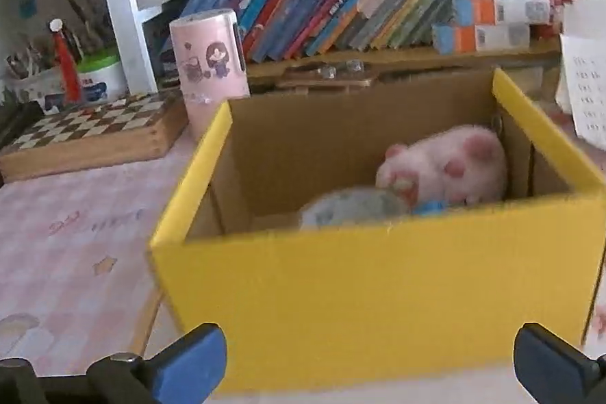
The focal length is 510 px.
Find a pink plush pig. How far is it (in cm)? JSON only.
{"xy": [460, 166], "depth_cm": 39.2}
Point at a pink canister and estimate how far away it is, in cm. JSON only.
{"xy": [209, 55], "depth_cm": 57.0}
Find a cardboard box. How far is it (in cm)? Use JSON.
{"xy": [411, 296], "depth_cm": 26.1}
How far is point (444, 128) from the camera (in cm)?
43.6
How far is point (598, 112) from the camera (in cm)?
53.3
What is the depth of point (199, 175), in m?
0.323
